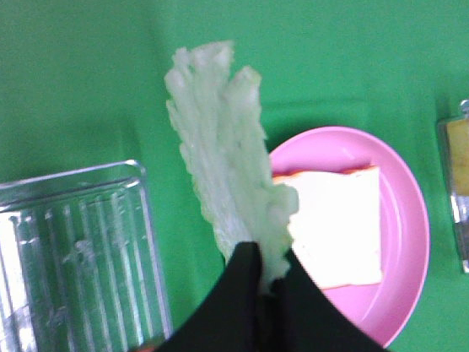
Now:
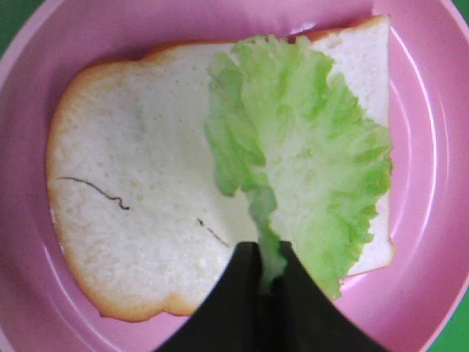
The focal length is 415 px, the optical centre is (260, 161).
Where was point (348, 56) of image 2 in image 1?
[363, 181]
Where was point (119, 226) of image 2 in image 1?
hidden
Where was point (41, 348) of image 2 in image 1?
hidden
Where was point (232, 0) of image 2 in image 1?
[317, 155]
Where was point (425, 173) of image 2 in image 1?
[395, 241]
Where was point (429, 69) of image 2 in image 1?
[396, 190]
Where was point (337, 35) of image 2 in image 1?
[359, 172]
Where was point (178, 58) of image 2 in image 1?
[302, 177]
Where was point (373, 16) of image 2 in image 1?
[371, 165]
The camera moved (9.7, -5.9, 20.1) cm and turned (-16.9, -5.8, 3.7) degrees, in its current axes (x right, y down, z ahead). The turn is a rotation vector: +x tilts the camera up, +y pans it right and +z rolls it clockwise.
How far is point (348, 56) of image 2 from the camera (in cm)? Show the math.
Match in image 1: (363, 181)
Lens distortion: small
Corrected for the turn = (363, 181) rotated by (16.9, 5.8, -3.7) degrees = (410, 46)
Disparity in x = 410 − 348 = 62 px
Pixels from centre = 410 − 260 = 150 px
Depth = (focal length × move right − pixels from centre × move ahead) ÷ disparity = (415 × 9.7 − 150 × 20.1) ÷ 62 = (4025.5 − 3015) ÷ 62 = 1010.5 ÷ 62 = 16.3 cm
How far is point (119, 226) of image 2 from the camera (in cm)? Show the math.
Match in image 1: hidden, so can't triangulate
Depth by eye ≈ 14.4 cm
